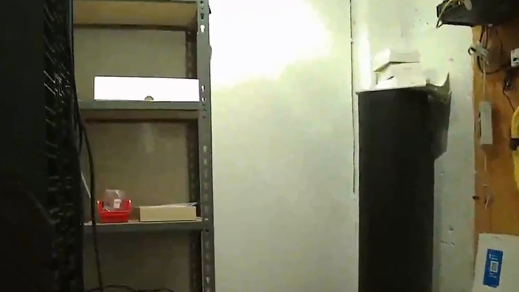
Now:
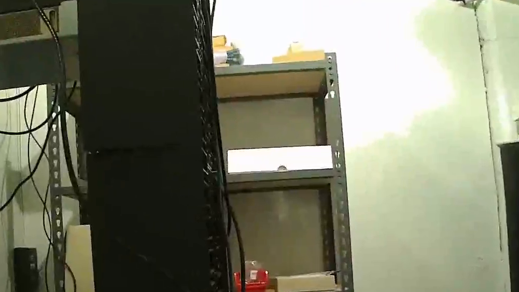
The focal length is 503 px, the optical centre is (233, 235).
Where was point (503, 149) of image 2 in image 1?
[361, 96]
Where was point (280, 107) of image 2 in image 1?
[151, 38]
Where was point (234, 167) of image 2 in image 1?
[99, 94]
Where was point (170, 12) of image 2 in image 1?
out of view
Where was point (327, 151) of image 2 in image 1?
[195, 84]
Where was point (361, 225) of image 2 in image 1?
[226, 162]
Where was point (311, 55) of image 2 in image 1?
out of view
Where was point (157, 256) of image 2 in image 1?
out of view
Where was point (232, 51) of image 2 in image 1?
out of view
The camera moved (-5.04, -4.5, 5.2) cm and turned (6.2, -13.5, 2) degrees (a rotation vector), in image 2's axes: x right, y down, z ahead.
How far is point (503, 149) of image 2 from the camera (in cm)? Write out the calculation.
Match in image 1: (361, 96)
Lens distortion: too large to triangulate
Estimated depth ≈ 168.4 cm
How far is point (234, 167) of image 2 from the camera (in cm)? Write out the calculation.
Match in image 1: (99, 94)
Lens distortion: small
With the camera's turn undone = (99, 94) rotated by (-6.2, 13.5, -2) degrees = (219, 158)
Parallax in x = 219 - 234 = -15 px
Pixels from centre = 219 - 233 = -14 px
Depth = (focal length · move right - pixels from centre · move ahead) / parallax = (503 · (-5.04) - (-14) · 5.2) / (-15) = (-2535.12 - (-72.8)) / (-15) = -2462.32 / (-15) = 164.2 cm
